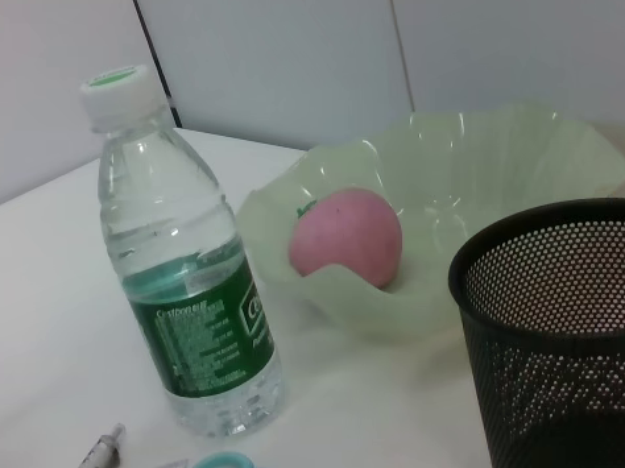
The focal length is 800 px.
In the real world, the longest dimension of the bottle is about 17.8 cm.
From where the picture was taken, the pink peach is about 43.6 cm away.
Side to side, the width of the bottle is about 5.7 cm.
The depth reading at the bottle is 34.8 cm.
